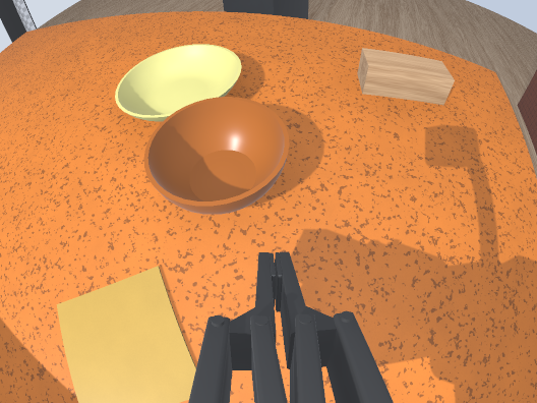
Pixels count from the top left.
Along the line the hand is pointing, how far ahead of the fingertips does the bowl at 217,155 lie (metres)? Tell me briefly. Roughly 0.094m ahead of the tips.
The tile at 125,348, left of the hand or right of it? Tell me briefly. Left, no doubt.
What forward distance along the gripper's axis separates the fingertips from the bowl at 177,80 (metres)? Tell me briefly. About 0.186m along the axis.
